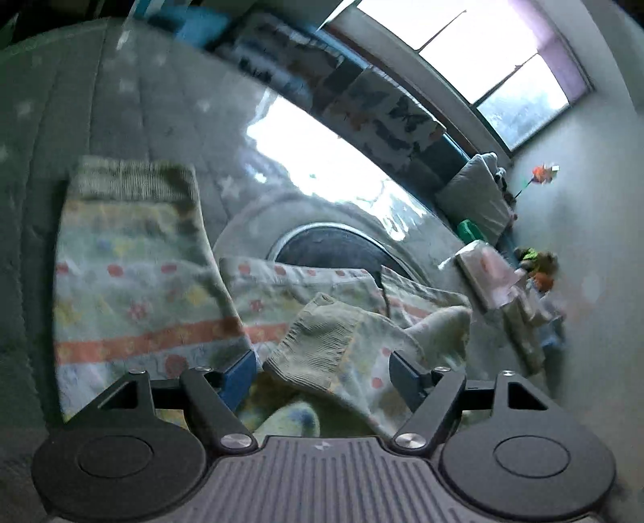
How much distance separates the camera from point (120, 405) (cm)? 7.3 centimetres
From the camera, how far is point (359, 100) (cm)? 145.5 centimetres
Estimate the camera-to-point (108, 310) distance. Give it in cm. 13.2 centimetres
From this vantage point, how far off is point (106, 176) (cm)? 16.6 centimetres
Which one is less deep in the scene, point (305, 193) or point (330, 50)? point (305, 193)
